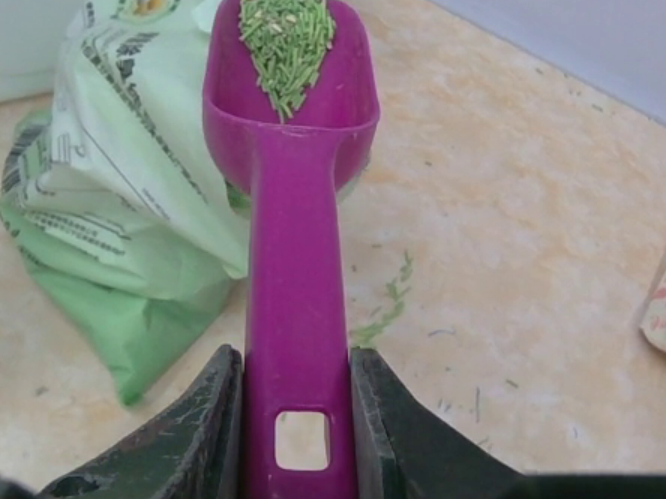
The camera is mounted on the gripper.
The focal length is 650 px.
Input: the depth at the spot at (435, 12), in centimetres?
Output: Around 68.0 cm
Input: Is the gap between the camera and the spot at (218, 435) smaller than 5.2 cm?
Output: No
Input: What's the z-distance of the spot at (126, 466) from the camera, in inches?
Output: Around 3.1 in
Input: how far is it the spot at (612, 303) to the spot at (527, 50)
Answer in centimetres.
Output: Around 30.2 cm
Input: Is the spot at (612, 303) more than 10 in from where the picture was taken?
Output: Yes
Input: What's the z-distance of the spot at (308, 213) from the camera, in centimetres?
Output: Around 16.4 cm
